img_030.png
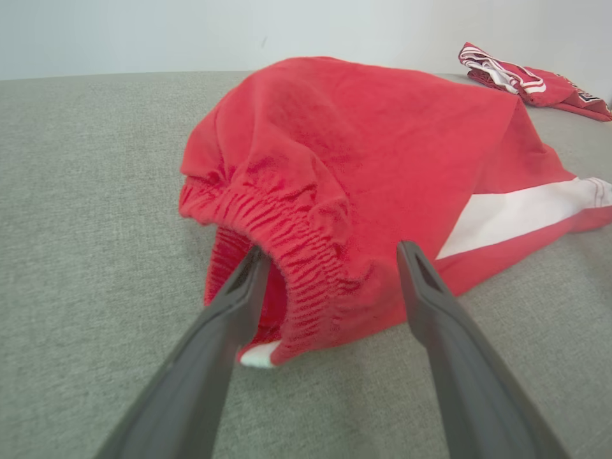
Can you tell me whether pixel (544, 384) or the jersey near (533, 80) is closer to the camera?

pixel (544, 384)

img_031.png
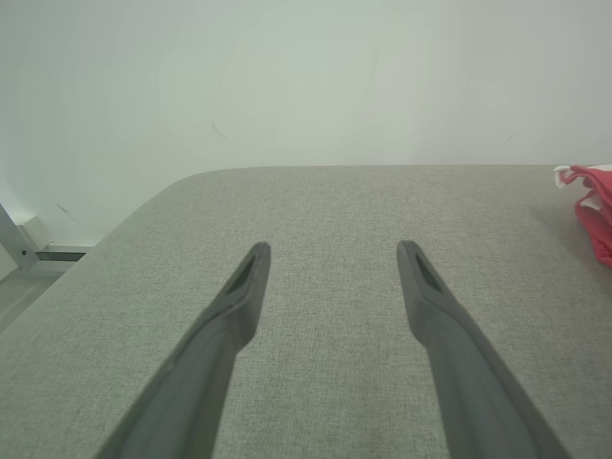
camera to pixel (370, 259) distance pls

27.1 cm

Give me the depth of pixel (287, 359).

20.8 cm

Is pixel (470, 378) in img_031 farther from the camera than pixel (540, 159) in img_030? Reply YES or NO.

NO

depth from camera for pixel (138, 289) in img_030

14.9 cm

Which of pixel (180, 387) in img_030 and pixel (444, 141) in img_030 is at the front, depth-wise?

pixel (180, 387) in img_030

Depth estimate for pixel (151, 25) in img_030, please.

49.2 cm

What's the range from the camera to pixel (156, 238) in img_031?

35.8 cm

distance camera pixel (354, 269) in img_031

26.4 cm

